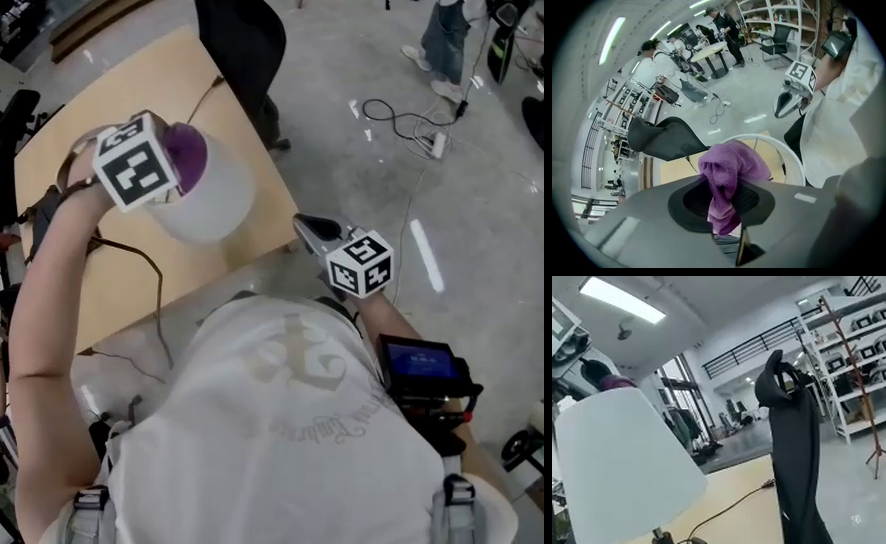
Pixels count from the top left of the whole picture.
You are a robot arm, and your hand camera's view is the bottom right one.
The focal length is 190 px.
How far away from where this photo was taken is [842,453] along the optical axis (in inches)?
95.98

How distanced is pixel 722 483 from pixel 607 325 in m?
2.695

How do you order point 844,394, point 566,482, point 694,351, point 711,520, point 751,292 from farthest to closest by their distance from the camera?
point 694,351
point 751,292
point 844,394
point 711,520
point 566,482

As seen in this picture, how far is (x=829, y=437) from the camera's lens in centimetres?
322.1

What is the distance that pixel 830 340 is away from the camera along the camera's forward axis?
2695 millimetres

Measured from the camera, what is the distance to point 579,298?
1.700 metres

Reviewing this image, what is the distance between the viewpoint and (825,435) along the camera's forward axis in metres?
3.422

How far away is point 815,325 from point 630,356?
322.3cm

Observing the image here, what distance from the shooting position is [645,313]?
2.103 m

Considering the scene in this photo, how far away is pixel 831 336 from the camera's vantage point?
2.769m

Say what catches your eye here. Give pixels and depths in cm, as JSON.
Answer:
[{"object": "shade", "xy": [614, 468], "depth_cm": 16.6}]

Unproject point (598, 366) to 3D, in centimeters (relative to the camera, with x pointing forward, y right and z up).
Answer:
(27.8, -19.2, 8.0)

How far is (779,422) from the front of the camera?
0.724m

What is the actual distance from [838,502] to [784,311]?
5.409m

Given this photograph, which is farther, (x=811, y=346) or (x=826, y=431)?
(x=826, y=431)

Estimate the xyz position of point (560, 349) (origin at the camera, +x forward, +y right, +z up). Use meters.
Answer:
(0.218, -0.219, 0.101)

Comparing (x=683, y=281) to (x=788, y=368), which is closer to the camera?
(x=788, y=368)

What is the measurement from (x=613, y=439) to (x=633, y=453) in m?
0.027
